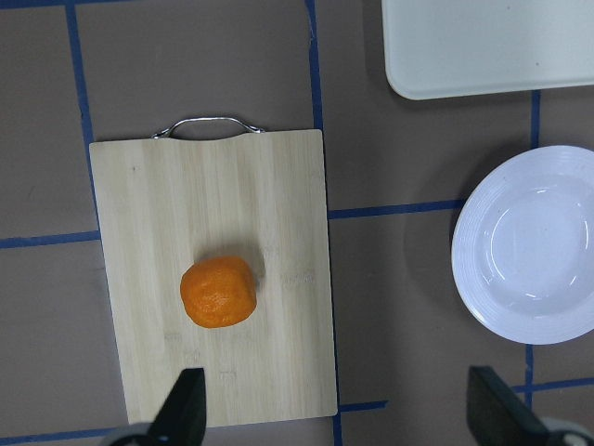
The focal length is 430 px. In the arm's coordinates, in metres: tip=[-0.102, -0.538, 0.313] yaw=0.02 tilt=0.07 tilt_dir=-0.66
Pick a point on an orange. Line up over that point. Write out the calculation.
Orange: pixel (217, 287)
Where the gripper would land: (297, 232)
Gap right in the image ≈ -0.081 m
Gap up in the image ≈ -0.039 m
Image right, in the arm's axes = (cos(yaw), sin(yaw)) = (cos(0.02), sin(0.02)) = (1.000, 0.020)
Image up, in the arm's axes = (-sin(yaw), cos(yaw)) = (-0.020, 1.000)
Move = gap right × image right + gap up × image up = -0.081 × (1.000, 0.020) + (-0.039) × (-0.020, 1.000) = (-0.080, -0.041) m
Target = tip + move = (-0.102, -0.538) + (-0.080, -0.041) = (-0.182, -0.579) m
Length of the move = √((-0.080)² + (-0.041)²) = 0.090 m
Lined up before moving (within 0.02 m)? 0.090 ≥ 0.02, so no
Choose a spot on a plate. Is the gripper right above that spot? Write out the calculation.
Plate: pixel (522, 250)
Where the gripper would land: (297, 232)
Gap right in the image ≈ 0.256 m
Gap up in the image ≈ -0.030 m
Image right, in the arm's axes = (cos(yaw), sin(yaw)) = (cos(0.02), sin(0.02)) = (1.000, 0.020)
Image up, in the arm's axes = (-sin(yaw), cos(yaw)) = (-0.020, 1.000)
Move = gap right × image right + gap up × image up = 0.256 × (1.000, 0.020) + (-0.030) × (-0.020, 1.000) = (0.257, -0.025) m
Target = tip + move = (-0.102, -0.538) + (0.257, -0.025) = (0.155, -0.563) m
Length of the move = √(0.257² + (-0.025)²) = 0.258 m
Lined up (within 0.02 m)? 0.258 ≥ 0.02, so no
